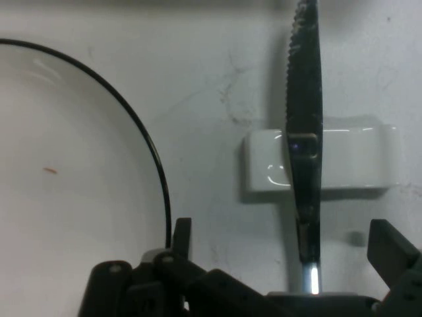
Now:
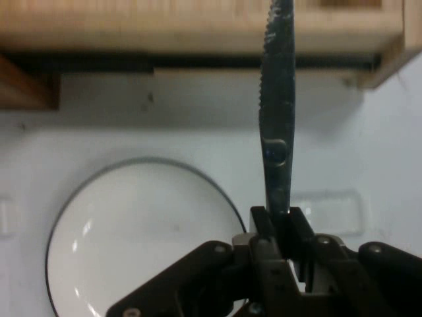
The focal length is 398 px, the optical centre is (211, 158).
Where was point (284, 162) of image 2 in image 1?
moved
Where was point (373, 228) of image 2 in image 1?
[404, 189]
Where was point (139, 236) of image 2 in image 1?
out of view
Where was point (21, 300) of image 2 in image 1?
out of view
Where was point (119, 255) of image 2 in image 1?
out of view
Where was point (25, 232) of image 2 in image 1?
out of view
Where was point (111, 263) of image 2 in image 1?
out of view
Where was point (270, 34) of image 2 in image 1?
moved
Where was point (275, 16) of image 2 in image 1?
moved
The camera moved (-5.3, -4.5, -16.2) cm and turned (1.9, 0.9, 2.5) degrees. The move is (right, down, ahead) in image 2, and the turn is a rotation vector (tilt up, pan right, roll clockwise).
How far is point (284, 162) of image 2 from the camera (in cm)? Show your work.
In image 1: it moved, so can't triangulate
Depth ~ 16.7 cm
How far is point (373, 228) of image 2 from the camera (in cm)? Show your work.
In image 1: (404, 189)
Lens distortion: small
Corrected for the turn = (404, 189) rotated by (-1.9, -0.9, -2.5) degrees = (398, 194)
Shift in y = 194 - 228 = -34 px
Pixels from centre = 194 - 158 = 36 px
Depth = (focal length * move down - pixels from centre * move ahead) / shift = (398 * (-4.5) - 36 * (-16.2)) / (-34) = (-1791 - (-583.2)) / (-34) = -1207.8 / (-34) = 35.5 cm
